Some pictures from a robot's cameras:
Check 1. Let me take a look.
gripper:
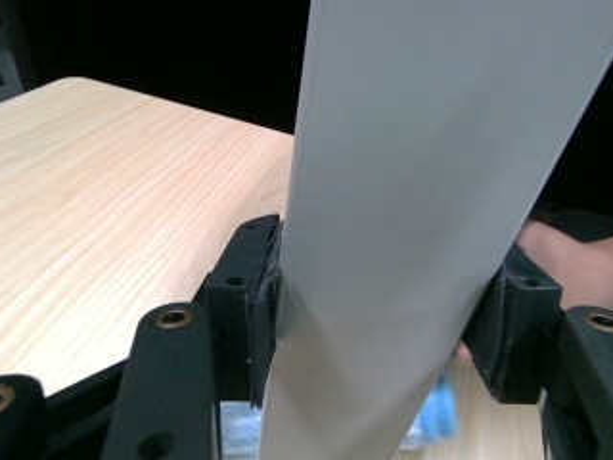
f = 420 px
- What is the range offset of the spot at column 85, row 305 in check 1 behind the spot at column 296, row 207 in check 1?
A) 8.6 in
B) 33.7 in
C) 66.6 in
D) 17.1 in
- A
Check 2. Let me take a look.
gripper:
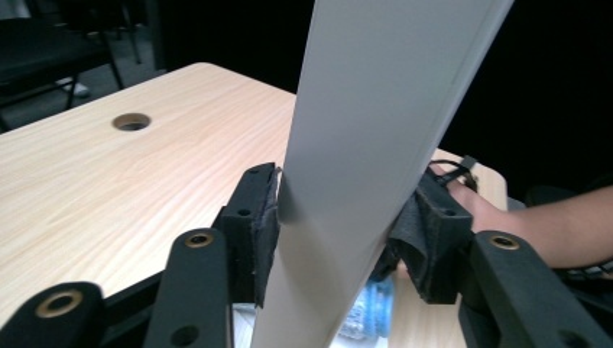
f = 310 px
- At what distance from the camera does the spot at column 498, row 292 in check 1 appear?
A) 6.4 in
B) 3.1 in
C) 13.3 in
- B
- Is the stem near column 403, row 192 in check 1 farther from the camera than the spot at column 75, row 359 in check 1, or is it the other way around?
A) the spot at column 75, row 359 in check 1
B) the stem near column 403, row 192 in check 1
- A
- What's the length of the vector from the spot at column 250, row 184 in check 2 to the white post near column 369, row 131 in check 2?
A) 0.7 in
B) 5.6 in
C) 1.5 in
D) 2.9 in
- C
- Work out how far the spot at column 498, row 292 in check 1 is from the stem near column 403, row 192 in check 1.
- 1.1 in
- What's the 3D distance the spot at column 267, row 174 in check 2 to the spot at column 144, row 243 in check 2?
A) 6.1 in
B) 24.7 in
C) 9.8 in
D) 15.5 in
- C
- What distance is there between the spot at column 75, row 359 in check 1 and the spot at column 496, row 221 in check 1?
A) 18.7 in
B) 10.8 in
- B
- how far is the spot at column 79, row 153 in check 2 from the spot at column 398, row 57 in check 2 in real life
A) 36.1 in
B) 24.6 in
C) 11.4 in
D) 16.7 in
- D
